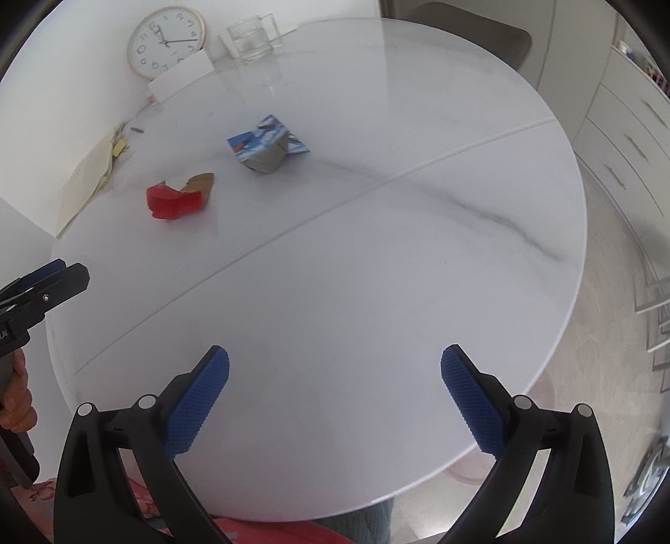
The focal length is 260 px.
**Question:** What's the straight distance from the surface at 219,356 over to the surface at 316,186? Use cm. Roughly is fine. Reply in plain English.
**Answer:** The distance from the surface at 219,356 to the surface at 316,186 is 20 centimetres.

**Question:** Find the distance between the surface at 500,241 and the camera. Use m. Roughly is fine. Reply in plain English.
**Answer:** From the lens, the surface at 500,241 is about 0.20 metres away.

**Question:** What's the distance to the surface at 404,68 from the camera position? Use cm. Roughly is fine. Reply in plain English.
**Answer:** The z-distance from the camera to the surface at 404,68 is 32 centimetres.

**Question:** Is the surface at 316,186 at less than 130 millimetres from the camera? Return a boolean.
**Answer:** False

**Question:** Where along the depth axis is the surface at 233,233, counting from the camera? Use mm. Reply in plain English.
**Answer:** In camera coordinates, the surface at 233,233 has a depth of 248 millimetres.

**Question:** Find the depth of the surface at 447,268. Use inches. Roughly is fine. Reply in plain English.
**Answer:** The surface at 447,268 appears at a camera distance of 8 inches.

